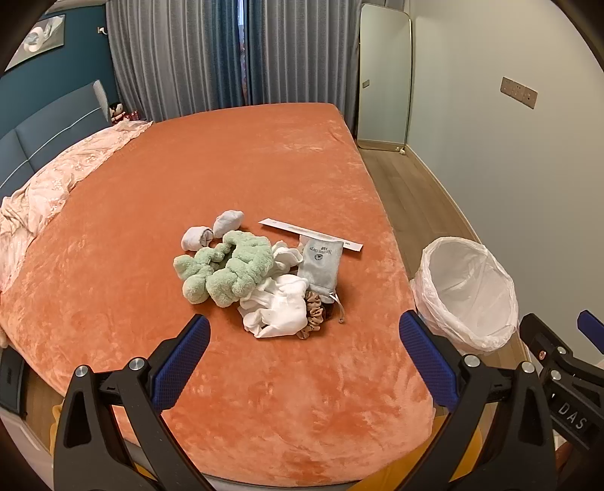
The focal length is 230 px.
Determine the distance from the green fluffy headband at <227, 270> to the white liner at <468, 291>. Use m. Roughly is fine. Return JSON.
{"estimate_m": 0.54}
Determine whether the orange bed at <227, 170> is positioned at a distance of less than 2 metres from the camera. Return JSON.
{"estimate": true}
What is the depth value of the white liner at <468, 291>, in m? Roughly is fine. Return JSON.
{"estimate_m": 0.46}
What's the z-distance of the grey drawstring pouch at <321, 264> from the camera, in m? Roughly is fine. Return JSON.
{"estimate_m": 0.34}
the depth at the green fluffy headband at <227, 270>, in m? Roughly is fine. Return JSON.
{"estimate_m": 0.31}
Is the brown scrunchie at <315, 314> at less than 0.2 metres from the camera? Return JSON.
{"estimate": false}
Depth to point <442, 69>, please. Use m. Roughly is fine. Return JSON.
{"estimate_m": 1.08}
Looking at this photo, what's the depth of point <216, 343>, in m? Roughly is fine. Return JSON.
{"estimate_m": 0.32}
